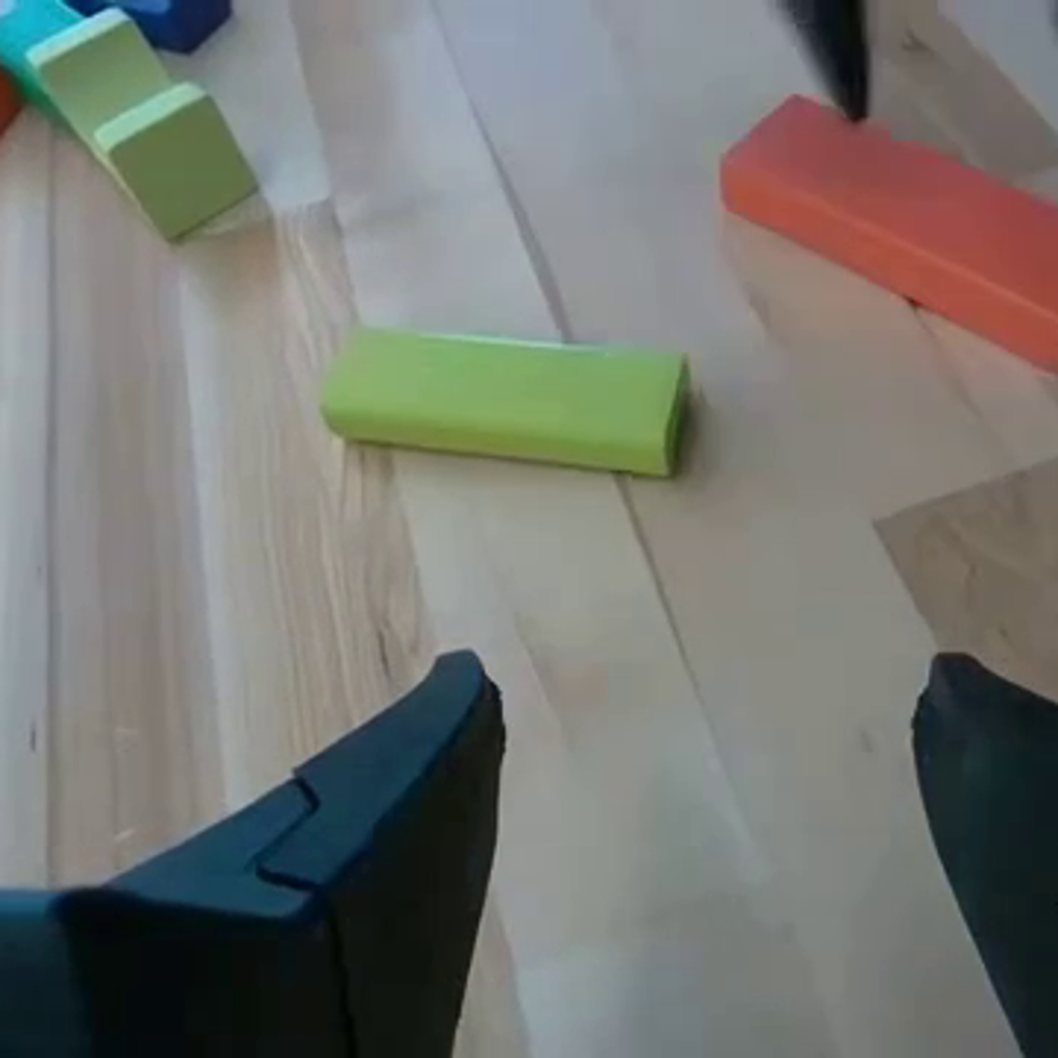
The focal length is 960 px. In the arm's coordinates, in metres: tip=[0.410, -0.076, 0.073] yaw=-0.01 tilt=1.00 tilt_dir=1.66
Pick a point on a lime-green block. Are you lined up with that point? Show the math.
Lime-green block: pixel (506, 398)
Going straight down, the gripper lands at: (738, 866)
Gap right in the picture ≈ -0.039 m
Gap up in the picture ≈ 0.090 m
Picture right, in the arm's axes = (cos(yaw), sin(yaw)) = (cos(-0.01), sin(-0.01)) = (1.000, -0.010)
Picture up, in the arm's axes = (-sin(yaw), cos(yaw)) = (0.010, 1.000)
Move = gap right × picture right + gap up × picture up = -0.039 × (1.000, -0.010) + 0.090 × (0.010, 1.000) = (-0.038, 0.090) m
Target = tip + move = (0.410, -0.076) + (-0.038, 0.090) = (0.372, 0.014) m
Distance to move = √((-0.038)² + 0.090²) = 0.098 m
Lined up (within 0.02 m)? 0.098 ≥ 0.02, so no
